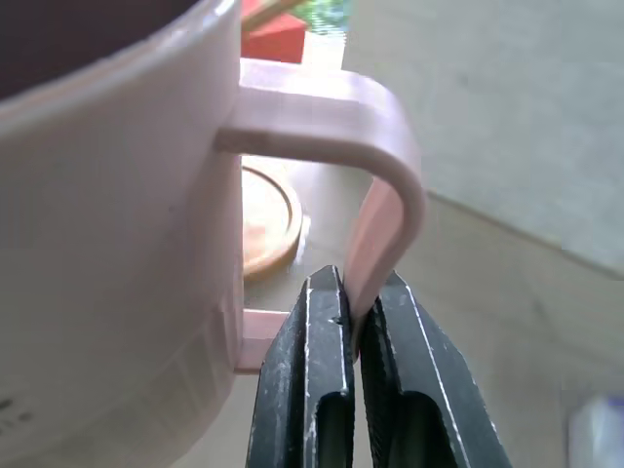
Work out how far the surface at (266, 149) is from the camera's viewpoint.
Approximately 2.2 in.

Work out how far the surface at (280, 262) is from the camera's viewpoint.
Approximately 10.1 in.

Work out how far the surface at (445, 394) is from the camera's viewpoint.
Approximately 2.3 in.

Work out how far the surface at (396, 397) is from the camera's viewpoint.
Approximately 2.4 in.

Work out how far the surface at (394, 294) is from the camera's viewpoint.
Approximately 2.9 in.

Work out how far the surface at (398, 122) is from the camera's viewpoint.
Approximately 2.5 in.

